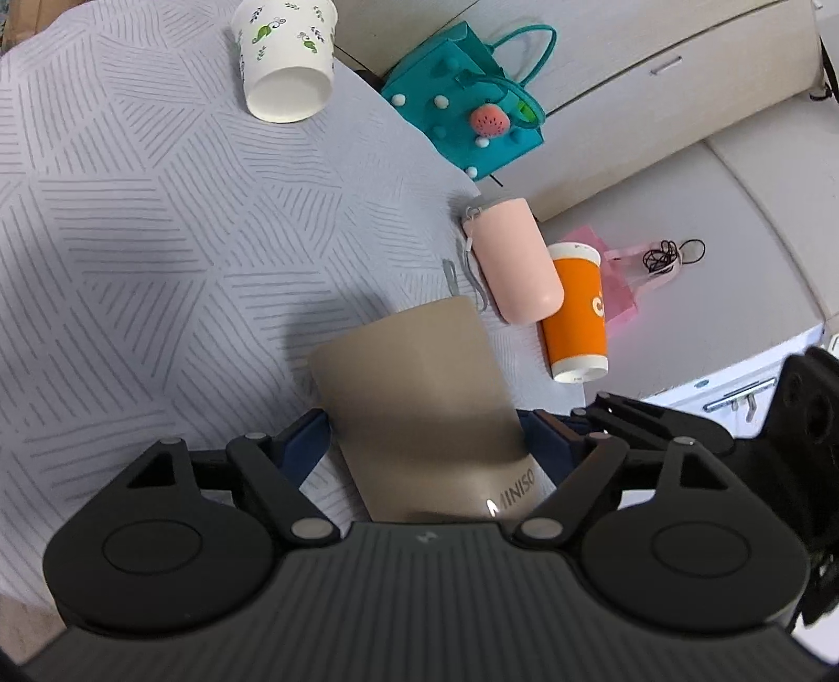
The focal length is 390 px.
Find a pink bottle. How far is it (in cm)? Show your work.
Pixel: (512, 268)
Edges: (490, 205), (540, 320)
Size in pixels = √((540 − 490)² + (320 − 205)²) = 125 px
Physical size ≈ 10.4 cm
Distance = focal length × physical size / size in pixels = 390 × 10.4 / 125 = 32.4 cm
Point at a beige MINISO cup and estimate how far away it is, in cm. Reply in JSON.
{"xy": [420, 399], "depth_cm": 12.8}
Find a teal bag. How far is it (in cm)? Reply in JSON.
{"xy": [464, 113], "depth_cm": 65.6}
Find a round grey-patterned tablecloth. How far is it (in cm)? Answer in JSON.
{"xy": [158, 221], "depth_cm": 13.3}
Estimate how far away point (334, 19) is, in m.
0.197
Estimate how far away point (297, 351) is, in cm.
17.0
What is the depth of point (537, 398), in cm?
34.7
